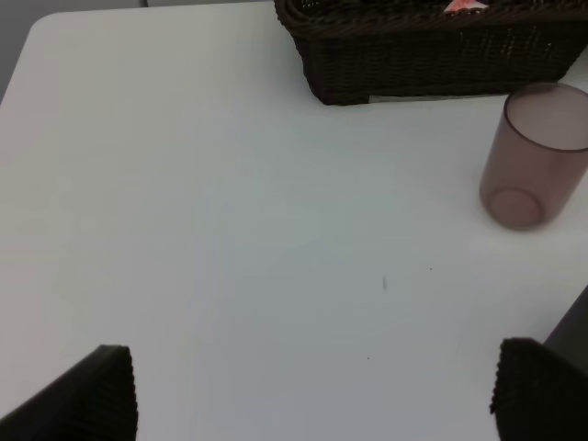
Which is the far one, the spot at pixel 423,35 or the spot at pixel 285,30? spot at pixel 285,30
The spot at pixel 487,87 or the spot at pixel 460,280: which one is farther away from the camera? spot at pixel 487,87
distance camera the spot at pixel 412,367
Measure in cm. 39.0
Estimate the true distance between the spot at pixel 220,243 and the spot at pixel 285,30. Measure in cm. 31.2
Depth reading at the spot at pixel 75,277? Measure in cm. 44.4
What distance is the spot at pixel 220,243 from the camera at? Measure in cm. 46.2
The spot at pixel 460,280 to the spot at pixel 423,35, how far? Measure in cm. 21.3
